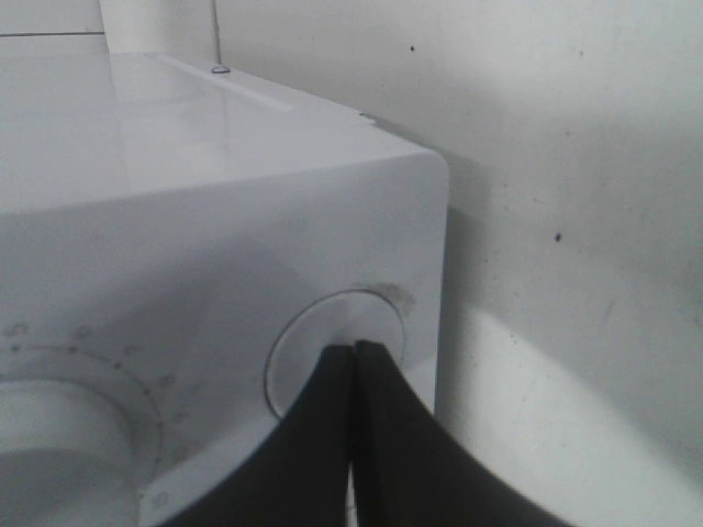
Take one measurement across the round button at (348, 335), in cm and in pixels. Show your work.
Real size ≈ 3.4 cm
Opposite edges: (265, 374), (399, 313)
Size in pixels = √((399 − 265)² + (374 − 313)²) = 147 px
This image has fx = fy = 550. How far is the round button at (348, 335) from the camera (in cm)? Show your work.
Depth = focal length × real size ÷ size in pixels = 550 × 3.4 ÷ 147 = 12.7 cm
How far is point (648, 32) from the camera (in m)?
0.098
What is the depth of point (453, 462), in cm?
7.3
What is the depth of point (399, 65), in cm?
16.9
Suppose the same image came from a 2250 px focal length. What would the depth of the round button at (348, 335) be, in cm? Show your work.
Depth = focal length × real size ÷ size in pixels = 2250 × 3.4 ÷ 147 = 52.0 cm
